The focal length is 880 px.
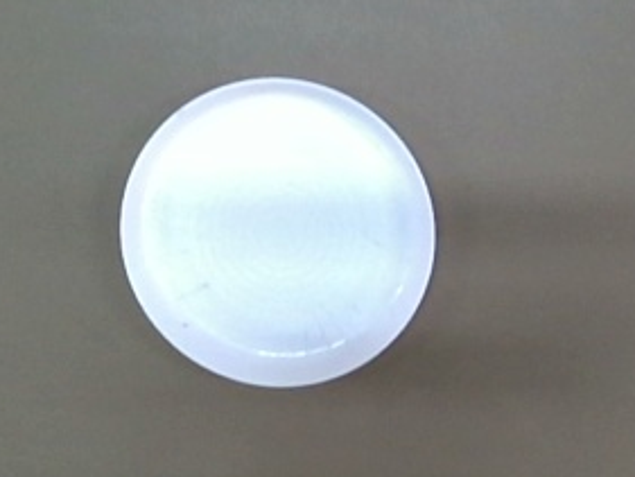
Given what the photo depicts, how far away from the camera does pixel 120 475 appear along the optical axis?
0.58 metres

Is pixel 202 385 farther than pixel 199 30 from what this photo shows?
Yes

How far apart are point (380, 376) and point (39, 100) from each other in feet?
0.87

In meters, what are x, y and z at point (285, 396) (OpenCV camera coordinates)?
(-0.019, 0.101, 0.560)

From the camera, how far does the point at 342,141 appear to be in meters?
0.53

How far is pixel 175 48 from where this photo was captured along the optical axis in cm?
52.6

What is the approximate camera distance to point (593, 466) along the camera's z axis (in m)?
0.55

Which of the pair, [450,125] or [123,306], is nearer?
[450,125]

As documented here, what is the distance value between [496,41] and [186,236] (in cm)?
21.9

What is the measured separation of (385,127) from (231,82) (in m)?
0.10

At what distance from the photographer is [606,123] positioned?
512 millimetres

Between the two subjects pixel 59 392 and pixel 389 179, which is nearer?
pixel 389 179

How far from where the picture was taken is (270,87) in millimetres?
513

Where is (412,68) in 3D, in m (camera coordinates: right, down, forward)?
(0.057, -0.100, 0.517)

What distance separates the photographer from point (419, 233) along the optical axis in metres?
0.52

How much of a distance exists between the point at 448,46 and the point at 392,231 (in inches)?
4.52

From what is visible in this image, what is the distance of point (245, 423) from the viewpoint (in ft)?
1.85

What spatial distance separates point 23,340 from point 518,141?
0.33 m

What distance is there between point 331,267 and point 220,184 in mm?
84

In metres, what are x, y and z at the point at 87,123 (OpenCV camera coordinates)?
(-0.136, -0.068, 0.539)

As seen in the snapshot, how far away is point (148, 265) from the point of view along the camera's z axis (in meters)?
0.54
